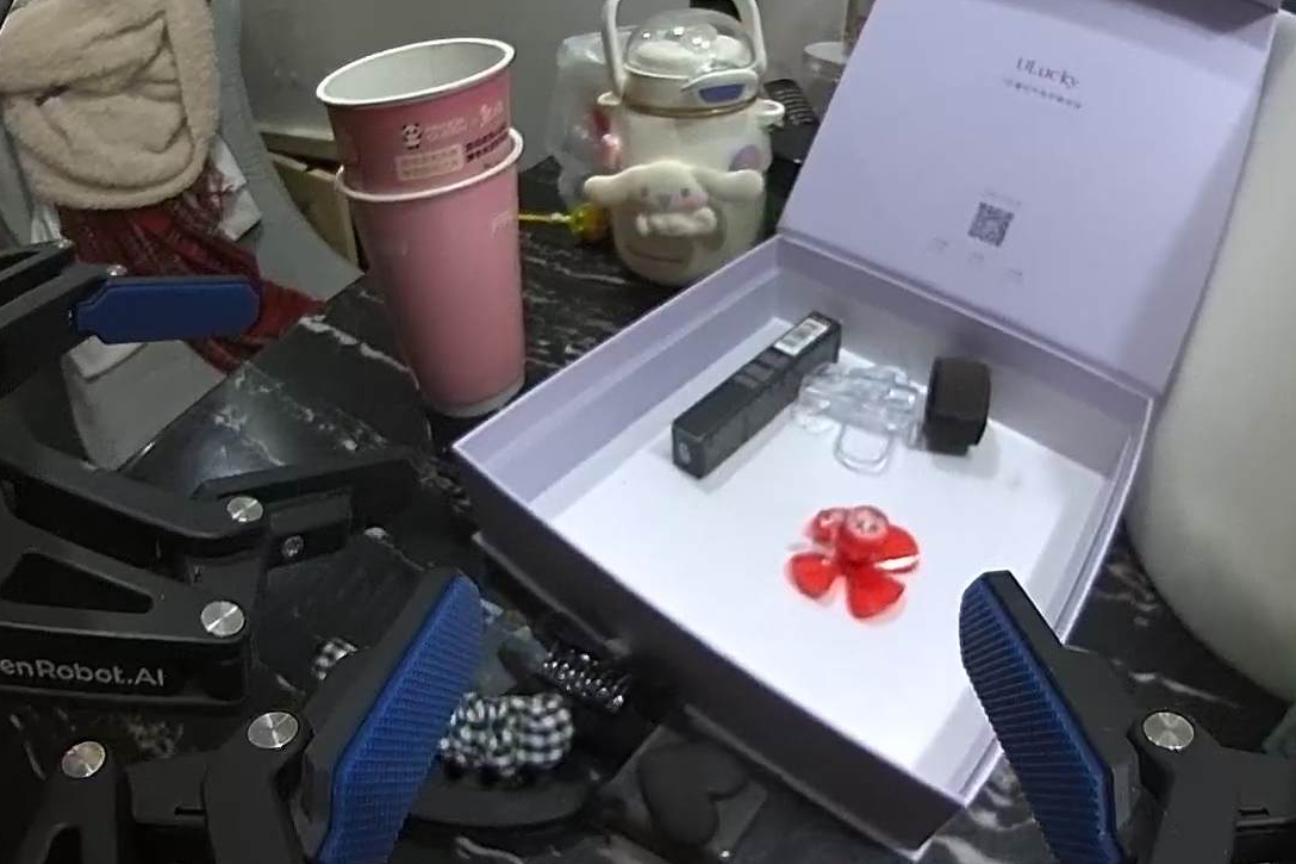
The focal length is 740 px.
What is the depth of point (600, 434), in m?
0.34
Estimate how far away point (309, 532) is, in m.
0.12
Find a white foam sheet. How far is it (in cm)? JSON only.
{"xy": [706, 549], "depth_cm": 30.5}
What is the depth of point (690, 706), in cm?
24.7
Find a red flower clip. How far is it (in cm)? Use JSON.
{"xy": [865, 549], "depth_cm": 28.0}
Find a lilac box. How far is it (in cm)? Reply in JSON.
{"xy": [1017, 184], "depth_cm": 33.9}
